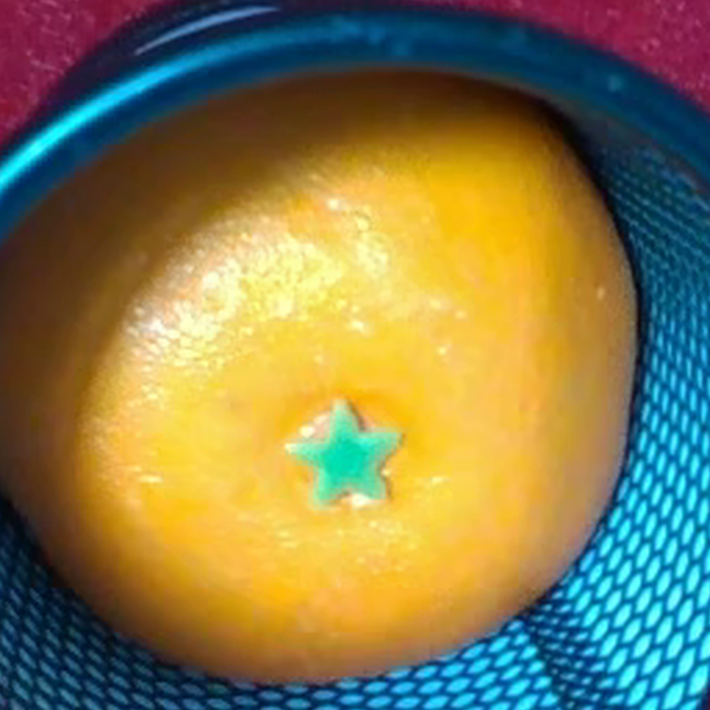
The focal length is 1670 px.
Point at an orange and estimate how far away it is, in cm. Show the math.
Location: (300, 356)
Edges: (15, 502), (626, 258)
Apparent size = sqrt((626 - 15)**2 + (502 - 258)**2) = 658 px
Real size ~ 6.9 cm
Depth = focal length * real size / apparent size = 1670 * 6.9 / 658 = 17.5 cm
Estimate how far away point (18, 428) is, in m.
0.170
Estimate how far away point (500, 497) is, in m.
0.169
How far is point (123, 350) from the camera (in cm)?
16.4
